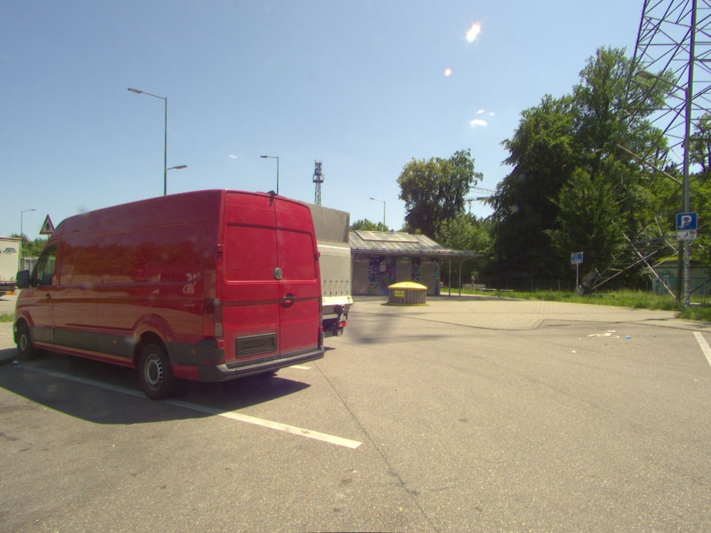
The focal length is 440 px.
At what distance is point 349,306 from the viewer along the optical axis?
9530mm

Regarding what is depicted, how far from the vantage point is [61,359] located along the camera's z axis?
320 inches

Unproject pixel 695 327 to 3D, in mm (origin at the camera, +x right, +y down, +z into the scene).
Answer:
(10284, 1772, 13278)

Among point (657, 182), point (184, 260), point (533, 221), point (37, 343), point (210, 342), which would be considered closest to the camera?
point (210, 342)

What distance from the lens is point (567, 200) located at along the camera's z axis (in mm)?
33801

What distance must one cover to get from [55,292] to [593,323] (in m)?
15.1

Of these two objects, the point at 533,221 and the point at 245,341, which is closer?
the point at 245,341

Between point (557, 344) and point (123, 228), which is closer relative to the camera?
point (123, 228)

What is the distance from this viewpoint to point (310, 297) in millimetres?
5999

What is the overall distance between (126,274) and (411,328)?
29.4 feet

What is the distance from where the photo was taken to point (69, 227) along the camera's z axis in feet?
23.5

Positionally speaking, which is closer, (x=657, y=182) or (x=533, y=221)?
(x=533, y=221)

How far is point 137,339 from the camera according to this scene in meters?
5.60

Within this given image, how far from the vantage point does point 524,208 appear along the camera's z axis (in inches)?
2068

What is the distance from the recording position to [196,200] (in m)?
5.22

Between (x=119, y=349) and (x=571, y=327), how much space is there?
12.4m

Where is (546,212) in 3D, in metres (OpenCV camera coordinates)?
(24.26, -6.63, 55.72)

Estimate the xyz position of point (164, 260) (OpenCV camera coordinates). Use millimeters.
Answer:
(-2374, -77, 5405)

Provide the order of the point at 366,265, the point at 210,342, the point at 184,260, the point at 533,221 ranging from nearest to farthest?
the point at 210,342 → the point at 184,260 → the point at 366,265 → the point at 533,221

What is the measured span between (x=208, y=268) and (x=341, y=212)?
4.81 meters

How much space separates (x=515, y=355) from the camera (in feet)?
27.8

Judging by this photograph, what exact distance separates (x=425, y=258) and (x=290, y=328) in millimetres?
25439

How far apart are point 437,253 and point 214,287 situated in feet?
80.9
